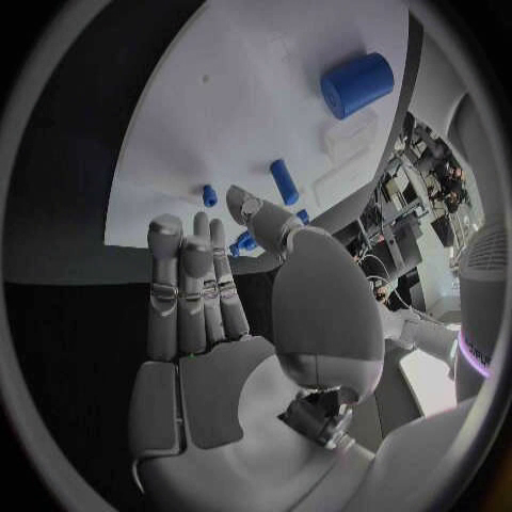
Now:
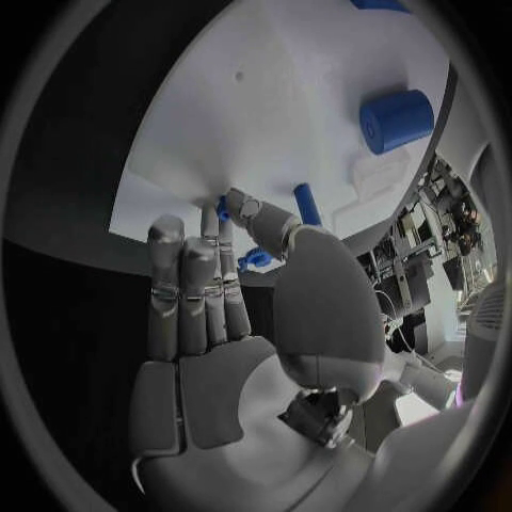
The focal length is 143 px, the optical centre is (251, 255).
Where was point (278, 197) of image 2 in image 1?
[257, 177]
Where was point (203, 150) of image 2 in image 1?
[184, 148]
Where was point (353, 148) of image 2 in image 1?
[320, 119]
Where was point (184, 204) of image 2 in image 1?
[174, 201]
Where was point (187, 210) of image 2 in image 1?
[178, 207]
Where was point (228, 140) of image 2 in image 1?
[205, 135]
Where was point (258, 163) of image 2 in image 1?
[234, 150]
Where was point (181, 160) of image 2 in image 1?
[167, 161]
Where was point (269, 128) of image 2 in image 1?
[239, 117]
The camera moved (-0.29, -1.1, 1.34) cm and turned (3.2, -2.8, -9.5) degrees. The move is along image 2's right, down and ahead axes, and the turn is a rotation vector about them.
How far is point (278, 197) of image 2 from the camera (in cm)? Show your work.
Match in image 1: (257, 177)
Lens distortion: too large to triangulate
Depth ≈ 14.5 cm
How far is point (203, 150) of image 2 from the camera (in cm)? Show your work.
Match in image 1: (184, 148)
Lens distortion: too large to triangulate
Depth ≈ 8.6 cm
